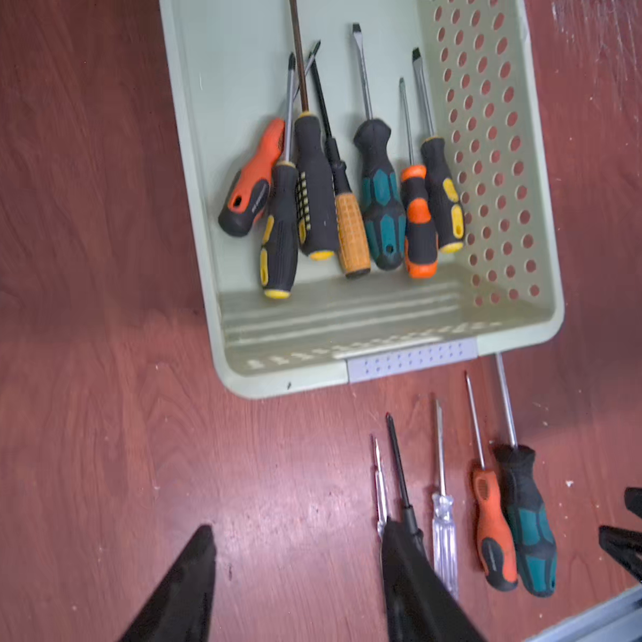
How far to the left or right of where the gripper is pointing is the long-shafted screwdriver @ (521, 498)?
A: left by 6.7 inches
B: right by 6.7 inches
B
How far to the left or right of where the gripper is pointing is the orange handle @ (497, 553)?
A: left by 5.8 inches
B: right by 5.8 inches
B
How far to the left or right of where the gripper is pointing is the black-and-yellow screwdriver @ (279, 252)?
Left by 0.6 inches.
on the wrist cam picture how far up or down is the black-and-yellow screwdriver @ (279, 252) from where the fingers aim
Up by 0.8 inches.
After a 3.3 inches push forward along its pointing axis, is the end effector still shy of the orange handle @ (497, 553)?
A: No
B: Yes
B
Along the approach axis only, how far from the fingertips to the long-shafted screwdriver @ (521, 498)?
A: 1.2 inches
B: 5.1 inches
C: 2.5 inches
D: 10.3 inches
B
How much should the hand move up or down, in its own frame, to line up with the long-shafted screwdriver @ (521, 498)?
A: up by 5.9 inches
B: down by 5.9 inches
B
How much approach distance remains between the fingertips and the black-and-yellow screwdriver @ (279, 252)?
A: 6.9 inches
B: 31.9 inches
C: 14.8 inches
A
